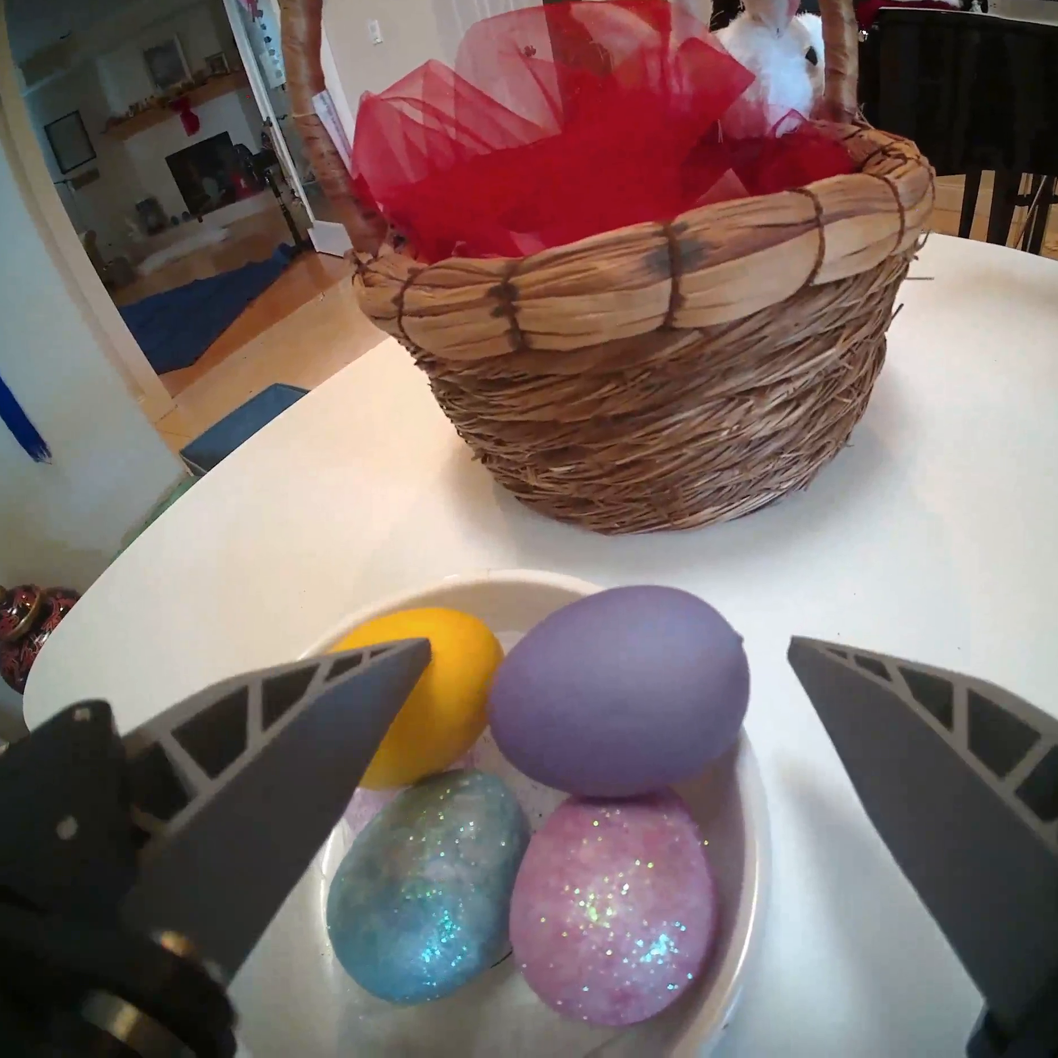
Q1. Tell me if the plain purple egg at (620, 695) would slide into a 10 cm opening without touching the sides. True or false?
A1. True

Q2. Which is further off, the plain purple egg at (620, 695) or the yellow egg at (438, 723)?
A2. The yellow egg

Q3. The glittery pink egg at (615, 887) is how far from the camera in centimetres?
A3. Around 9.3 cm

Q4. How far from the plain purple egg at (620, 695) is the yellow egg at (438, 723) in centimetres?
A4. Around 5.0 cm

